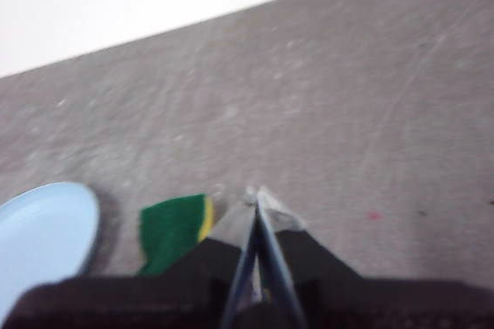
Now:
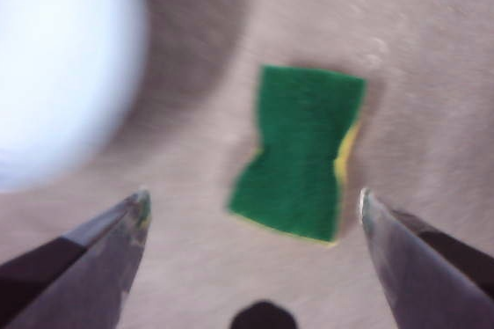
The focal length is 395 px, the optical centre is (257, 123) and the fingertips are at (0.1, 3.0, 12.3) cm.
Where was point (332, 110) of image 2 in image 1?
[187, 215]
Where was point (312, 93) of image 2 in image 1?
[172, 210]
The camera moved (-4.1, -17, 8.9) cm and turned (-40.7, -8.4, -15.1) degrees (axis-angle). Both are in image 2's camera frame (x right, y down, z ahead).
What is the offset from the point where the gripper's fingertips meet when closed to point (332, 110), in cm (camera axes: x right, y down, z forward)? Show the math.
In image 1: (187, 215)
Lens distortion: small
Corrected for the turn = (187, 215) rotated by (40.7, 8.4, 15.1) degrees = (260, -96)
Shift in y = -96 - 110 = -206 px
Pixels from centre = -96 - 123 = -219 px
Depth = (focal length * move down - pixels from centre * move ahead) / shift = (395 * (-17) - (-219) * 8.9) / (-206) = (-6715 - (-1949.1)) / (-206) = -4765.9 / (-206) = 23.1 cm
Right of the camera = (x - centre x) * depth / focal length = (332 - 257) * 23.1 / 395 = 4.4 cm
Down from the camera = (y - centre y) * depth / focal length = (110 - 123) * 23.1 / 395 = -0.8 cm
From the fingertips = (right, down, depth) - fingertips = (4.4, -0.8, 23.1) - (0.1, 3.0, 12.3) = (4.3, -3.8, 10.8) cm
Between the fingers? no
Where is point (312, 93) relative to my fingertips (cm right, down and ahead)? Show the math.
In image 1: (172, 210)
Lens distortion: small
Corrected for the turn = (172, 210) rotated by (40.7, 8.4, 15.1) degrees = (246, -106)
Shift in y = -106 - 93 = -199 px
Pixels from centre = -106 - 123 = -229 px
Depth = (focal length * move down - pixels from centre * move ahead) / shift = (395 * (-17) - (-229) * 8.9) / (-199) = (-6715 - (-2038.1)) / (-199) = -4676.9 / (-199) = 23.5 cm
Right of the camera = (x - centre x) * depth / focal length = (312 - 257) * 23.5 / 395 = 3.3 cm
Down from the camera = (y - centre y) * depth / focal length = (93 - 123) * 23.5 / 395 = -1.8 cm
From the fingertips = (right, down, depth) - fingertips = (3.3, -1.8, 23.5) - (0.1, 3.0, 12.3) = (3.2, -4.8, 11.2) cm
Between the fingers? no
